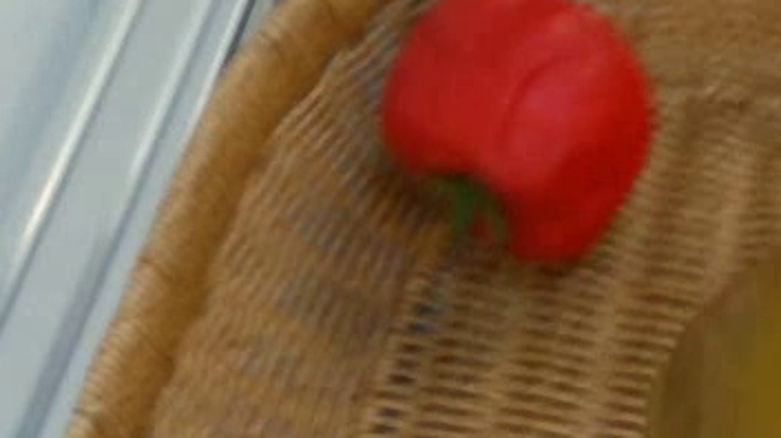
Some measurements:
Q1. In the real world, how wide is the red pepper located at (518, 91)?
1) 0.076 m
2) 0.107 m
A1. 1)

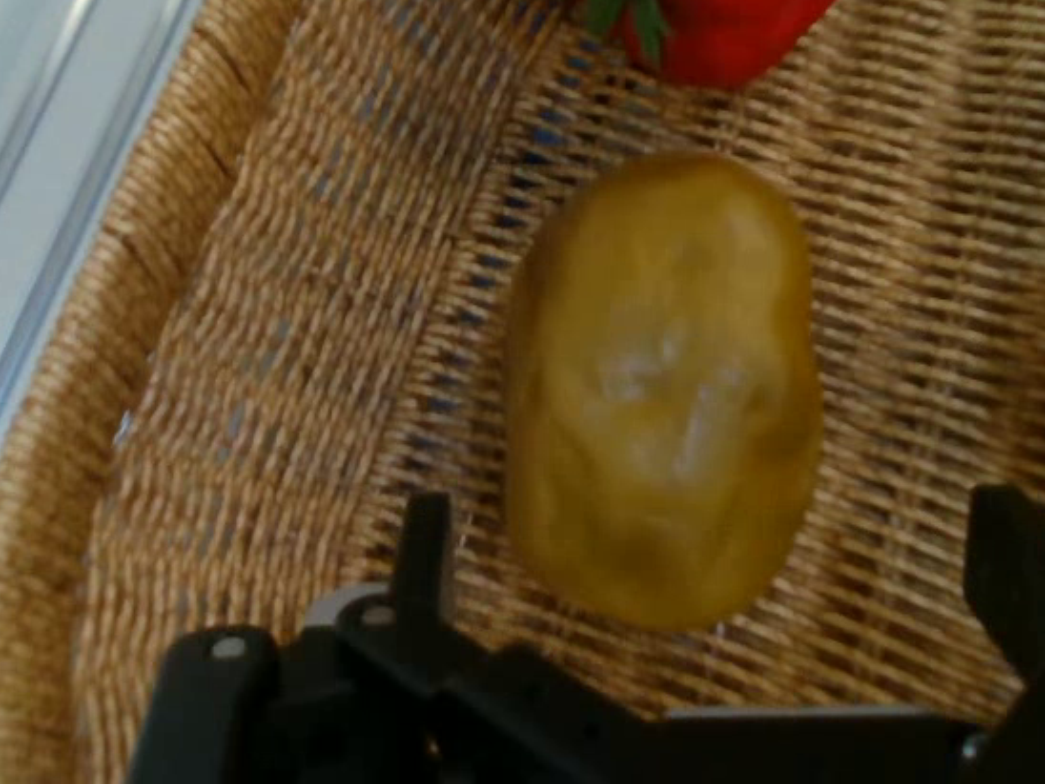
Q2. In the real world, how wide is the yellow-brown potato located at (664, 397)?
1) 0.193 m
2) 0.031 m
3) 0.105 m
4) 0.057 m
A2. 4)

